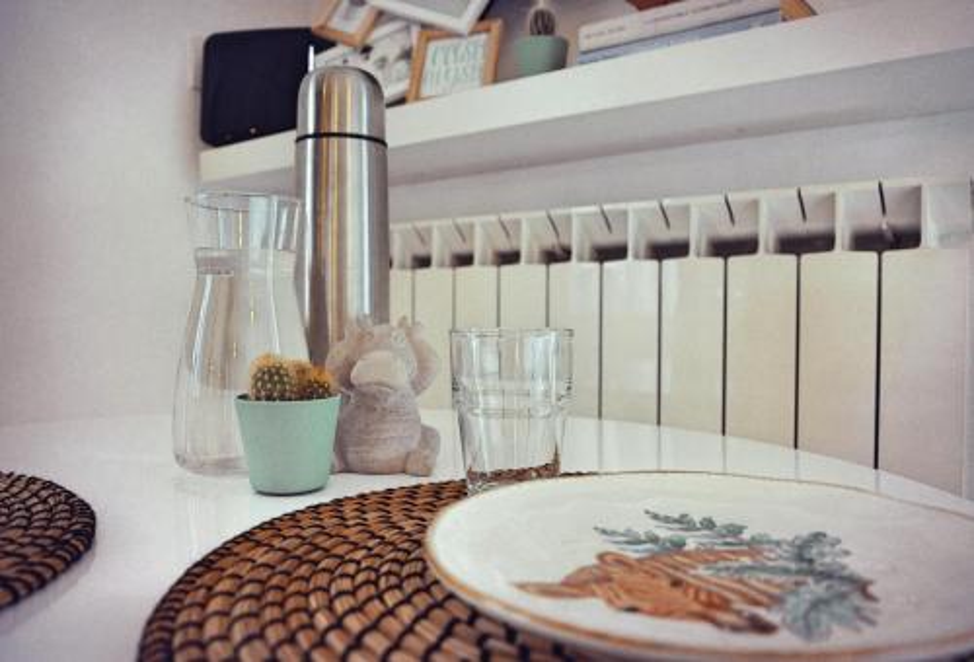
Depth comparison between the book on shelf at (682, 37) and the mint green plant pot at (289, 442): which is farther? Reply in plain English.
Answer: That's the book on shelf.
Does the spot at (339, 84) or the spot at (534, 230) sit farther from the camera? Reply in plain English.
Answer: The spot at (534, 230) sits farther back.
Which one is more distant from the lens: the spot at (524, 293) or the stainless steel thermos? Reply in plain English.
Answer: The spot at (524, 293) is further.
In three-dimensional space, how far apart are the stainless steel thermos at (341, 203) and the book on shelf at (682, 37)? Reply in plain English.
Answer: Looks like 45.6 cm.
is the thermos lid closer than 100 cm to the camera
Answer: yes
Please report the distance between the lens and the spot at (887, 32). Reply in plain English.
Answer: Estimated at 89.5 cm.
